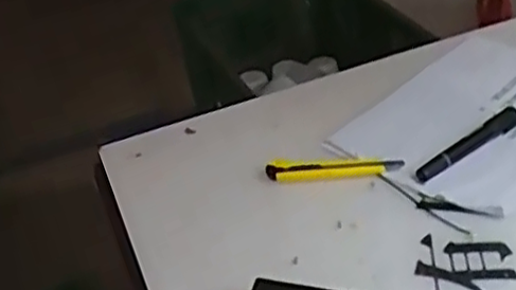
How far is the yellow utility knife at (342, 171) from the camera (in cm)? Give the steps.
Edge pixels: (264, 171), (398, 170)
Real size across the line of sight ~ 12.8 cm
Apparent size = sqrt((398 - 264)**2 + (171 - 170)**2) = 134 px
Focal length ~ 710 px
Distance = focal length * real size / apparent size = 710 * 12.8 / 134 = 67.8 cm
